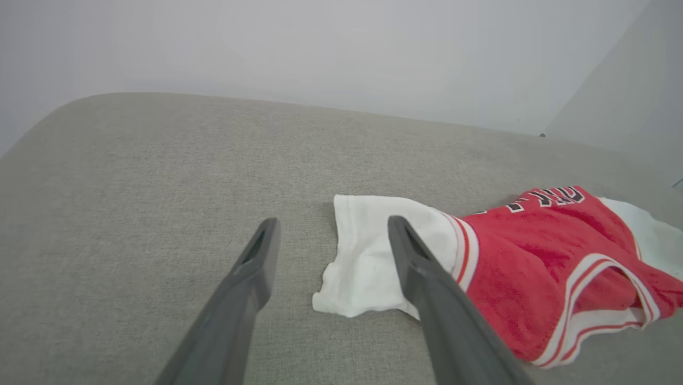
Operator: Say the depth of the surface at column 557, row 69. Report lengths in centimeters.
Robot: 59.8 cm
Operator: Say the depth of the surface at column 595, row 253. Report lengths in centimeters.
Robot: 22.4 cm
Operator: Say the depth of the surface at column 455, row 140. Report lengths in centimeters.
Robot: 39.8 cm
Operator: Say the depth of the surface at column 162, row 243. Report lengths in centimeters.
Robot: 21.2 cm
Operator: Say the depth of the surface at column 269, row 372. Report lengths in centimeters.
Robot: 17.2 cm
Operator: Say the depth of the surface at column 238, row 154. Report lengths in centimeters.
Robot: 29.5 cm
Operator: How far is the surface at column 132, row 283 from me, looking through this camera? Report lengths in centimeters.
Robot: 18.8 cm
